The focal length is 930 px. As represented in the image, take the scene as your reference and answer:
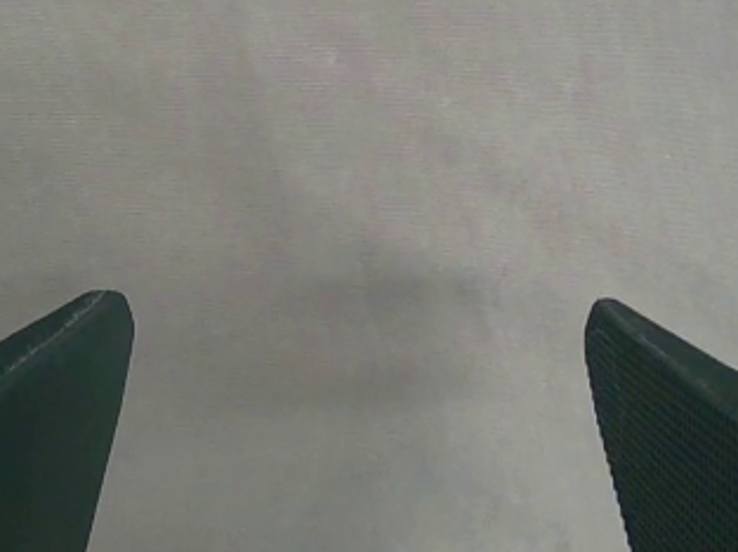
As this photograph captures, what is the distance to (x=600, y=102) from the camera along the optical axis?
199 mm

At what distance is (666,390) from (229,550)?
0.121 meters

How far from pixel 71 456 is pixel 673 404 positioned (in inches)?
3.05

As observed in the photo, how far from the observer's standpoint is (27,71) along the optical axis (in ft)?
0.573

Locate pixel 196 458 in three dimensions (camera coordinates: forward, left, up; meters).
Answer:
(0.197, 0.036, -0.038)

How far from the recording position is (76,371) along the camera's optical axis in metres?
0.125

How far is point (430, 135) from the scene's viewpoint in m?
0.193

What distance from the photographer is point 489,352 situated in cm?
20.5

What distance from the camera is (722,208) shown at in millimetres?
209

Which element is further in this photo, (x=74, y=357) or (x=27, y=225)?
(x=27, y=225)

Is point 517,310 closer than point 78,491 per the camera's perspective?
No

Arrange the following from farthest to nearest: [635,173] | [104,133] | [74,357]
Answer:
[635,173] → [104,133] → [74,357]

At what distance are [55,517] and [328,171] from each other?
94mm

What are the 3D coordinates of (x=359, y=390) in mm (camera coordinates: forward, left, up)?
(201, 2, -24)

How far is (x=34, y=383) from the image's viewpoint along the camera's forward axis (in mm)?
110

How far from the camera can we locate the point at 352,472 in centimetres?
20.4

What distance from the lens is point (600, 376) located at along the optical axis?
0.465 feet

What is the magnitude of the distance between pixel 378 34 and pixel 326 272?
0.050 metres

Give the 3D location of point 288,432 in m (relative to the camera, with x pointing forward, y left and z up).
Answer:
(0.200, 0.017, -0.033)

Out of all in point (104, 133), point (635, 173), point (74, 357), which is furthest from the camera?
point (635, 173)

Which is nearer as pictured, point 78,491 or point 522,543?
point 78,491

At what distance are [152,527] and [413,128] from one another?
0.100m

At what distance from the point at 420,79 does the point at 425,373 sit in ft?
0.207
